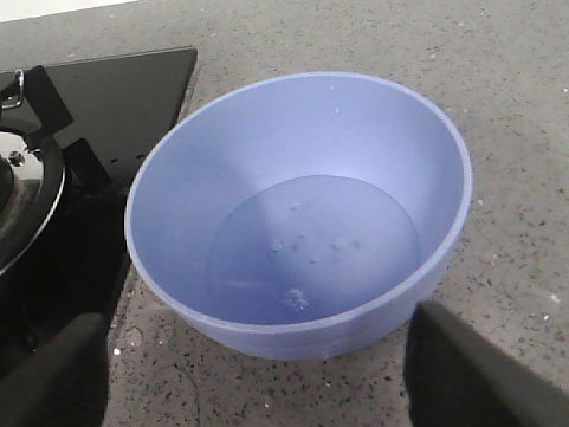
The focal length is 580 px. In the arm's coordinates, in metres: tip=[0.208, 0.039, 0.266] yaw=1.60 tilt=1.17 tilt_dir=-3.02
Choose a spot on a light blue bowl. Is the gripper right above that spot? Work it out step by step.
Light blue bowl: at (296, 215)
Spot straight below the gripper: below the picture
Gap right in the picture ≈ -0.007 m
Gap up in the picture ≈ 0.154 m
Picture right, in the arm's axes = (cos(yaw), sin(yaw)) = (cos(1.60), sin(1.60)) = (-0.029, 1.000)
Picture up, in the arm's axes = (-sin(yaw), cos(yaw)) = (-1.000, -0.029)
Move = gap right × picture right + gap up × picture up = -0.007 × (-0.029, 1.000) + 0.154 × (-1.000, -0.029) = (-0.154, -0.011) m
Goal = tip + move = (0.208, 0.039) + (-0.154, -0.011) = (0.054, 0.028) m
Length of the move = √((-0.154)² + (-0.011)²) = 0.154 m
Lined up (within 0.02 m)? 0.154 ≥ 0.02, so no
